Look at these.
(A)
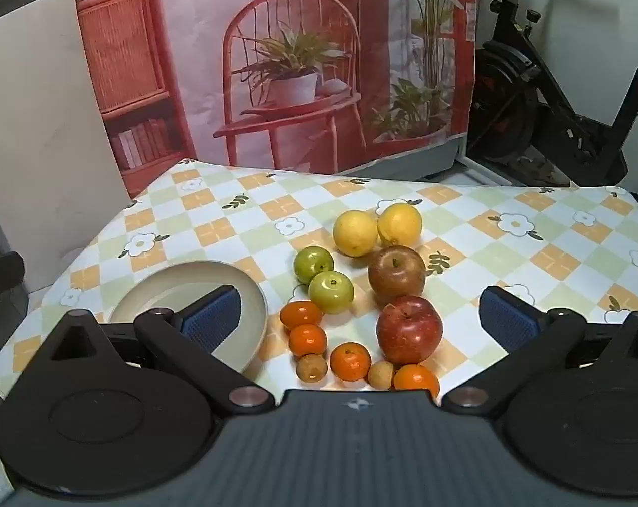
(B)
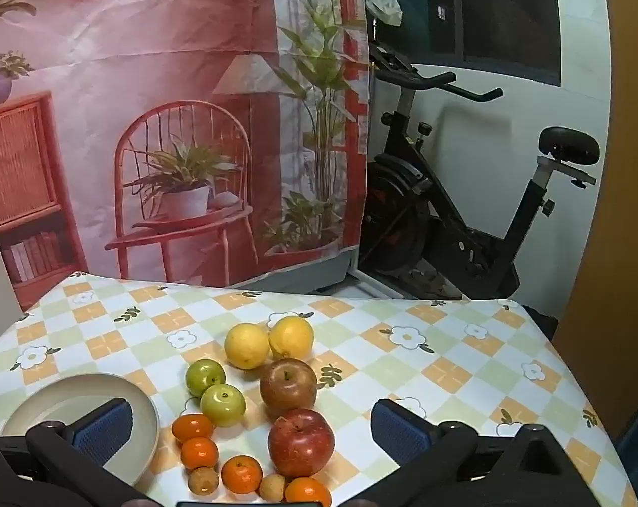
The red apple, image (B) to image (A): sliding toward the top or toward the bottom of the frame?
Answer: Toward the top
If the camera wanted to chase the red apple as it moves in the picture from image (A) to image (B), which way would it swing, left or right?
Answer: Left
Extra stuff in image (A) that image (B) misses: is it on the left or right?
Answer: Left
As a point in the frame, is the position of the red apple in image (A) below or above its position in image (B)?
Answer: Above
